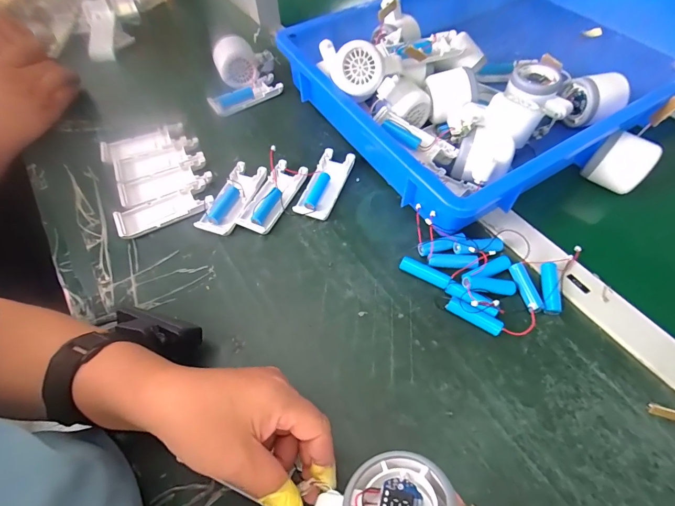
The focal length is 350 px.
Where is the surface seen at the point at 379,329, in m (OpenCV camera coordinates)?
(0.040, 0.073, 0.336)

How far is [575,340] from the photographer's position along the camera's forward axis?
1.065 feet

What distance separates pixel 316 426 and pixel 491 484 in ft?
0.479

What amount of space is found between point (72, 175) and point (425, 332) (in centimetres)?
46.3

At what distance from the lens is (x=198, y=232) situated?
397 mm

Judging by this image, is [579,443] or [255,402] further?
[579,443]

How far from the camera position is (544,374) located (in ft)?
1.012

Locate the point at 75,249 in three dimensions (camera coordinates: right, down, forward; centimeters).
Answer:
(-28.3, -0.4, 38.3)

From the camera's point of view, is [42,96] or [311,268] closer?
[311,268]

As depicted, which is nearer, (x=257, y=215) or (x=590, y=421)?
(x=590, y=421)

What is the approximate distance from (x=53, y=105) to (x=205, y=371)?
1.613 ft

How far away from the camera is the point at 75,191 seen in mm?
428

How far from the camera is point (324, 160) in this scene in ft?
1.434

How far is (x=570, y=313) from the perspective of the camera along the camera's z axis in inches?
13.32

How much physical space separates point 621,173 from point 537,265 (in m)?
0.152

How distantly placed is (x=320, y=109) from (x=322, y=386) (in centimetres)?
34.3

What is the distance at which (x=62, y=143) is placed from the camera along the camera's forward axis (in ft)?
1.553

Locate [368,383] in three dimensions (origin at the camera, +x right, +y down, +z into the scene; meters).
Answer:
(0.027, 0.114, 0.310)

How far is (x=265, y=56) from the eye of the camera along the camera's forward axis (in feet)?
1.643

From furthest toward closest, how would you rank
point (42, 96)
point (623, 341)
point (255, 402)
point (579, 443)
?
point (42, 96)
point (623, 341)
point (579, 443)
point (255, 402)

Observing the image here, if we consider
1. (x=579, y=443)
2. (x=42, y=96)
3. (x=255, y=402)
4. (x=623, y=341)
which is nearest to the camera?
(x=255, y=402)

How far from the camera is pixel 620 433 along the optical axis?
0.284m

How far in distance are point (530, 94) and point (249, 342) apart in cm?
44.3
